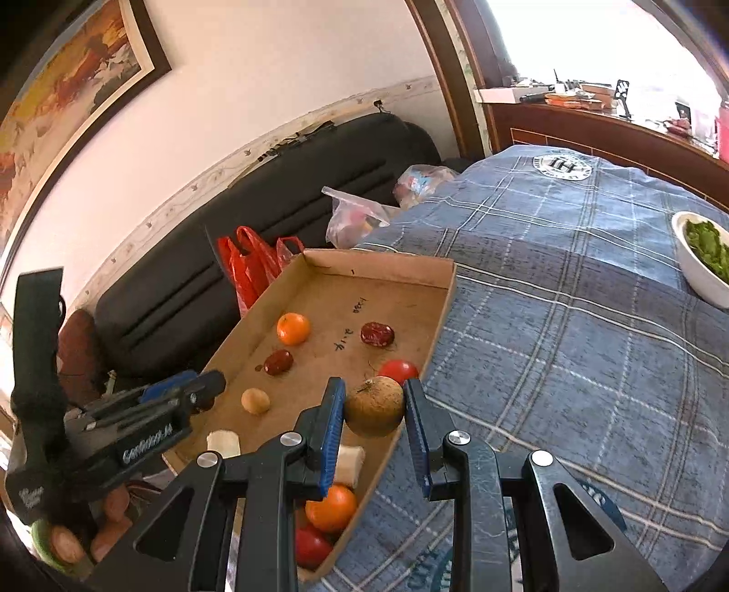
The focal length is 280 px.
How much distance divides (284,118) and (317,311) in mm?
1187

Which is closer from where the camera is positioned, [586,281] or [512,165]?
[586,281]

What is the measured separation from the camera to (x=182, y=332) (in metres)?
1.011

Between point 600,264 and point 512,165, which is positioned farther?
point 512,165

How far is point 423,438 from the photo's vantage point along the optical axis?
0.261ft

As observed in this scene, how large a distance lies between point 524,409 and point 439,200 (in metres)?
0.356

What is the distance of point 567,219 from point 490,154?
45.55 inches

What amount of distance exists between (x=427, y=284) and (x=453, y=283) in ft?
0.167

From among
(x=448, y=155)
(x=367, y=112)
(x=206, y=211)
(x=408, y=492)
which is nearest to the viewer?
(x=408, y=492)

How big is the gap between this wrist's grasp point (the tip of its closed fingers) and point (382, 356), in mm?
123

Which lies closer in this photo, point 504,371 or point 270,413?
point 504,371

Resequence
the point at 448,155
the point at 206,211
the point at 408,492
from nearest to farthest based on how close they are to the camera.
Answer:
the point at 408,492, the point at 206,211, the point at 448,155

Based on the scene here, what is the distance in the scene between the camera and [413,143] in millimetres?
1058

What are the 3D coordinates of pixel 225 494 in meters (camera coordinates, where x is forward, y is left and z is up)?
(0.061, 0.043, -0.053)

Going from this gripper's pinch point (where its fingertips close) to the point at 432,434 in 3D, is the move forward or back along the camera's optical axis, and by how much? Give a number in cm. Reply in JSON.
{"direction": "back", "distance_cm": 4.9}

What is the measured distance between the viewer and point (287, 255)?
0.805m

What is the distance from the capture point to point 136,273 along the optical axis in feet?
3.007

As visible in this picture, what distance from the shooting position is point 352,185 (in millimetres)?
1047

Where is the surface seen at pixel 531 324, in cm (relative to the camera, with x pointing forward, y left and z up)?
(22.6, -14.6, -1.0)

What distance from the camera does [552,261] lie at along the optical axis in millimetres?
250

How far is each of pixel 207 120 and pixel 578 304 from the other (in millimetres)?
1443

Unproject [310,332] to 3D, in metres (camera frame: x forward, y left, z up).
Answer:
(0.297, 0.065, -0.020)

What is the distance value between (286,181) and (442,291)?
3.102 ft

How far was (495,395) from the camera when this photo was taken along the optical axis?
19.6 cm

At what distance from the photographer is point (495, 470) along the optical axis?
62mm

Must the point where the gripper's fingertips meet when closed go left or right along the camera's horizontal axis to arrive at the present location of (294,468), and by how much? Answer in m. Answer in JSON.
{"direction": "left", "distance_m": 0.024}

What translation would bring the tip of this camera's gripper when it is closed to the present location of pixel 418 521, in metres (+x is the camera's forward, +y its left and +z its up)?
(0.019, -0.030, -0.103)
